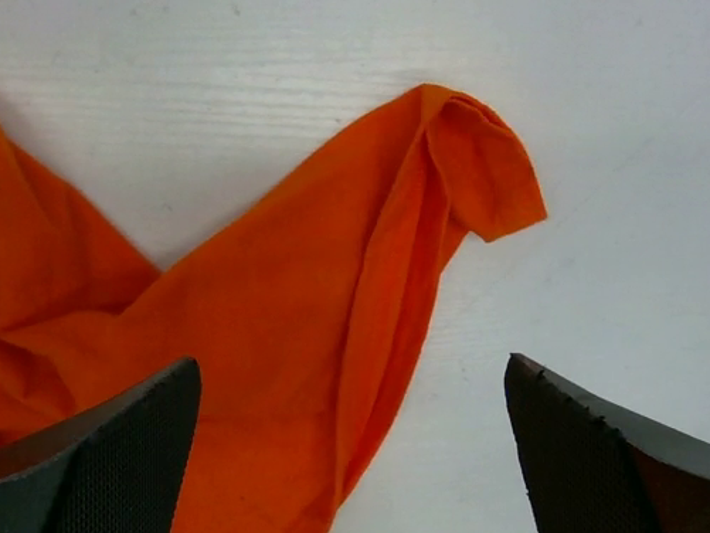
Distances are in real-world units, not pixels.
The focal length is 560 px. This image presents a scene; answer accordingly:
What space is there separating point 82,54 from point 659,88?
0.276m

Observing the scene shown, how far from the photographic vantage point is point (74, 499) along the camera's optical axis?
82 millimetres

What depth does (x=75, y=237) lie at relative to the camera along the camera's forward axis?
0.781 ft

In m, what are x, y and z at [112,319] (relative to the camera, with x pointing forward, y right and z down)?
(0.226, -0.098, 0.022)

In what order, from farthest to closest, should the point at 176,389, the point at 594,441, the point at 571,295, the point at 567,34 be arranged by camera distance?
the point at 571,295 → the point at 567,34 → the point at 176,389 → the point at 594,441

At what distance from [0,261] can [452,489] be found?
0.838 ft

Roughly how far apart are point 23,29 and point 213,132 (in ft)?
0.279

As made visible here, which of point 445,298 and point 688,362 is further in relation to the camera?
point 688,362

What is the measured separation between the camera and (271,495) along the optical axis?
11.58 inches

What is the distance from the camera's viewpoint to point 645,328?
12.39 inches

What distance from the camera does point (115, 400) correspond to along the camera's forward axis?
0.364 feet

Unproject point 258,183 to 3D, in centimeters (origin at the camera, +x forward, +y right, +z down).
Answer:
(26.2, -4.5, -3.8)

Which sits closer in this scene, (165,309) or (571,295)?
(165,309)

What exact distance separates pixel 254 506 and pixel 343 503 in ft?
0.162

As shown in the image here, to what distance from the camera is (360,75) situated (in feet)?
0.852

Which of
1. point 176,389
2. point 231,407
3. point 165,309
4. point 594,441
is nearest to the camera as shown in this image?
point 594,441

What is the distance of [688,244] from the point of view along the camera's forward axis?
308 mm

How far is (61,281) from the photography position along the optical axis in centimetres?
23.6

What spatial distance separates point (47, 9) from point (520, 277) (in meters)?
0.250

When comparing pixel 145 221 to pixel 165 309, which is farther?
pixel 145 221

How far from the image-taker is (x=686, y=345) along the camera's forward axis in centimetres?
32.2

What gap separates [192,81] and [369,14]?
3.33 inches

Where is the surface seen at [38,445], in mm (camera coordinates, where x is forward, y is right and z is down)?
(88, -51, 29)
